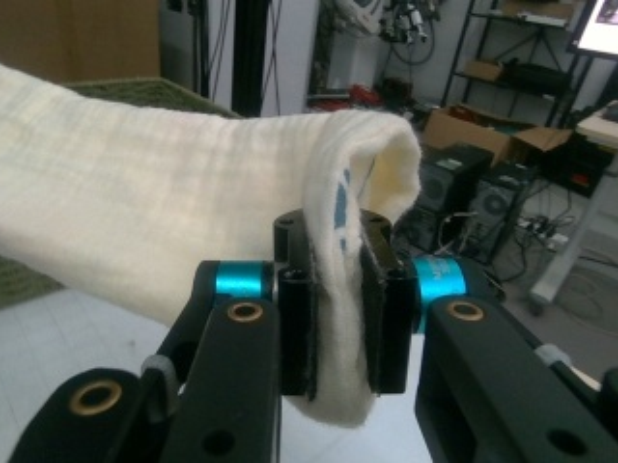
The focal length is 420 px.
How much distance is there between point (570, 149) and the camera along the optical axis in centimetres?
251.3

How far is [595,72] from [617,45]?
1500 mm

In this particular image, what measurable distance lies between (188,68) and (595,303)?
6.901 ft

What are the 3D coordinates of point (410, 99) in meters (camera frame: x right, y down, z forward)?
(0.794, -1.044, 3.353)

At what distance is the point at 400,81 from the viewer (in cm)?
325.1

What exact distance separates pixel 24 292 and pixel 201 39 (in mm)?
1285

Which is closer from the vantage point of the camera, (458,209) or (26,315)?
(26,315)

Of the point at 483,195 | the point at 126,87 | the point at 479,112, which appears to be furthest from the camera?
the point at 479,112

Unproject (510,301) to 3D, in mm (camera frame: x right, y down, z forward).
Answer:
(735, 257, 1572)

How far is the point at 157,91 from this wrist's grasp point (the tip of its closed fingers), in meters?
0.583

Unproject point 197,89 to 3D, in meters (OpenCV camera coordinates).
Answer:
(-0.576, -0.735, 2.137)

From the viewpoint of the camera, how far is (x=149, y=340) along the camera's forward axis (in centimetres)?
33.9

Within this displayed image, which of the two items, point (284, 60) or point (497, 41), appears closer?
point (284, 60)

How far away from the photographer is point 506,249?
1.862 m

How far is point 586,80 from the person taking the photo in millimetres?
2650

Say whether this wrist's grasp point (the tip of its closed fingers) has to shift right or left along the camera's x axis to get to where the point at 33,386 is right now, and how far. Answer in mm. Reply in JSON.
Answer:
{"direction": "left", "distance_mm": 200}

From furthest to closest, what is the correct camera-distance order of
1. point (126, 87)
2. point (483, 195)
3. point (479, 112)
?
point (479, 112) → point (483, 195) → point (126, 87)

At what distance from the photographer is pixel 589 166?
2461mm

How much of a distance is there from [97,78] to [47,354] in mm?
1704

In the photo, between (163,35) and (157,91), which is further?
(163,35)

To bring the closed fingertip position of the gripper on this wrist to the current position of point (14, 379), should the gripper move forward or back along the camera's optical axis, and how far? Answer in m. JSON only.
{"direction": "forward", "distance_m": 0.179}

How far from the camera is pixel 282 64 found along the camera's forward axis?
2.234 m

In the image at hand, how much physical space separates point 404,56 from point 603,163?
1.672 meters

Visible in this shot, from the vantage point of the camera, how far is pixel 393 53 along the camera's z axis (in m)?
3.443

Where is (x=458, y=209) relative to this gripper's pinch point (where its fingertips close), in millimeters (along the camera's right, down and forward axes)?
(604, -97, 1631)

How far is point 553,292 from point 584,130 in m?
0.605

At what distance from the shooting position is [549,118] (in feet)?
8.410
